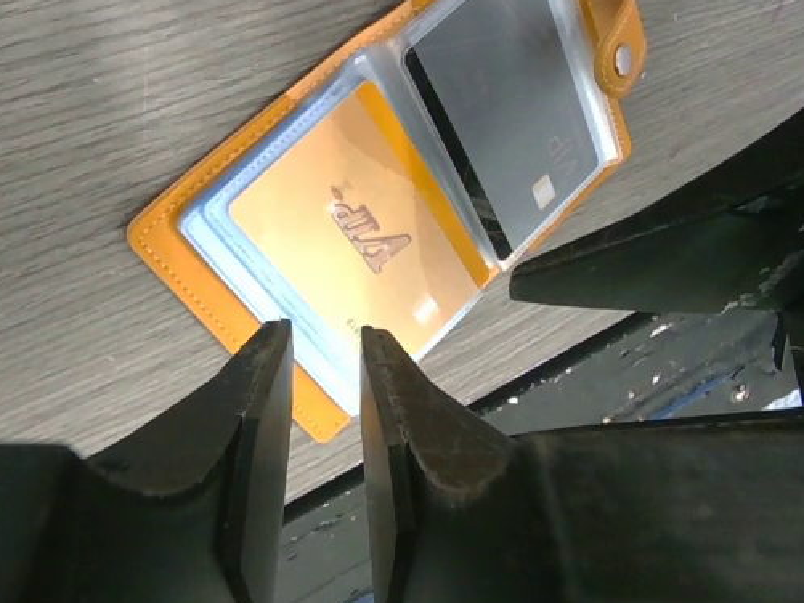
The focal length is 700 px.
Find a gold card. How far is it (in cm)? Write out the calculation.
Position in the image: (342, 212)
Opposite edges: (295, 291), (432, 185)
Size in the image = sqrt((432 - 295)^2 + (291 - 185)^2) = 173 px
Real size ≈ 5.2 cm
Depth = focal length * real size / size in the image = 700 * 5.2 / 173 = 21.0 cm
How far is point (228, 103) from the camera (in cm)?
18.3
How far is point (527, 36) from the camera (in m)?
0.211
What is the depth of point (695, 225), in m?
0.166
